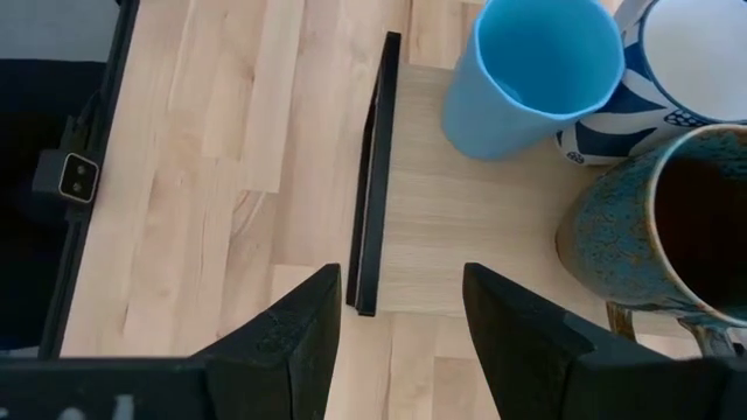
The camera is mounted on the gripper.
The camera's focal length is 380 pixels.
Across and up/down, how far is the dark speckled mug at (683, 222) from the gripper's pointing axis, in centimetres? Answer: 19.8 right / 3.8 down
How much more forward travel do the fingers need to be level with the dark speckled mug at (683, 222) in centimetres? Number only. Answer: 13.7
